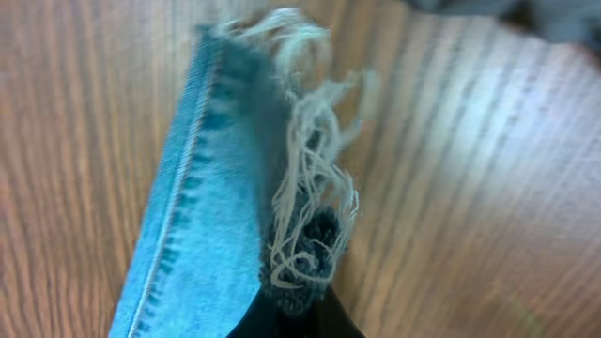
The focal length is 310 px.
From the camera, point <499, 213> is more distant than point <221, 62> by 0.024 m.
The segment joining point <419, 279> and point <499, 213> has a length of 0.052 m.
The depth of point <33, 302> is 0.187 m.
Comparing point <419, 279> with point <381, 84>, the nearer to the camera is point <381, 84>.
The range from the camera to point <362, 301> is 0.171 m.
